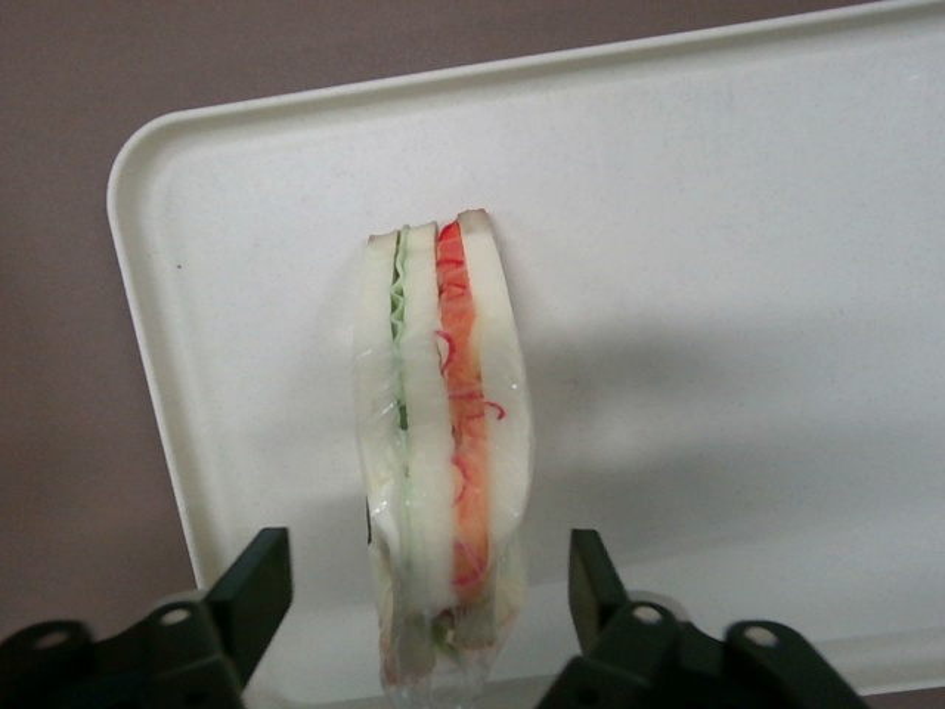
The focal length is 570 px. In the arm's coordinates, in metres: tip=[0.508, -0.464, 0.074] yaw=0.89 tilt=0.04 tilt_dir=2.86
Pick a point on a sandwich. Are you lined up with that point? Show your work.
Sandwich: at (445, 445)
Where the gripper would land: (433, 545)
Error right in the picture ≈ 0.004 m
Error up in the picture ≈ 0.032 m
Picture right, in the arm's axes = (cos(yaw), sin(yaw)) = (cos(0.89), sin(0.89)) = (0.629, 0.777)
Picture up, in the arm's axes = (-sin(yaw), cos(yaw)) = (-0.777, 0.629)
Move = error right × picture right + error up × picture up = 0.004 × (0.629, 0.777) + 0.032 × (-0.777, 0.629) = (-0.022, 0.023) m
Target = tip + move = (0.508, -0.464) + (-0.022, 0.023) = (0.486, -0.441) m
Distance to move = √((-0.022)² + 0.023²) = 0.032 m
Lined up (within 0.02 m)? 0.032 ≥ 0.02, so no
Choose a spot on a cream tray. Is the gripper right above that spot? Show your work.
Cream tray: at (709, 222)
Where the gripper would land: (433, 545)
Error right in the picture ≈ 0.102 m
Error up in the picture ≈ 0.097 m
Picture right, in the arm's axes = (cos(yaw), sin(yaw)) = (cos(0.89), sin(0.89)) = (0.629, 0.777)
Picture up, in the arm's axes = (-sin(yaw), cos(yaw)) = (-0.777, 0.629)
Move = error right × picture right + error up × picture up = 0.102 × (0.629, 0.777) + 0.097 × (-0.777, 0.629) = (-0.011, 0.140) m
Target = tip + move = (0.508, -0.464) + (-0.011, 0.140) = (0.497, -0.324) m
Distance to move = √((-0.011)² + 0.140²) = 0.140 m
Lined up (within 0.02 m)? 0.140 ≥ 0.02, so no
